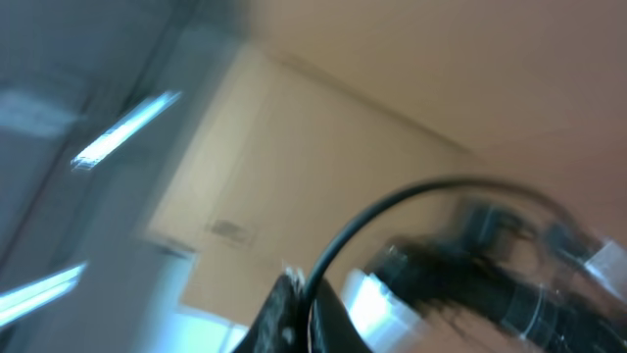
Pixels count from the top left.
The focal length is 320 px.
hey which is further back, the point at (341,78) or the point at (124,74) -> point at (124,74)
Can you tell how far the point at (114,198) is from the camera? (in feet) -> 7.7
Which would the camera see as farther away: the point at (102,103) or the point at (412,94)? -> point at (102,103)
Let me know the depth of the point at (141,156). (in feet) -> 7.8
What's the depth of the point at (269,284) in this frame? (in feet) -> 3.2
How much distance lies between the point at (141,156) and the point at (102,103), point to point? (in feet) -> 1.5
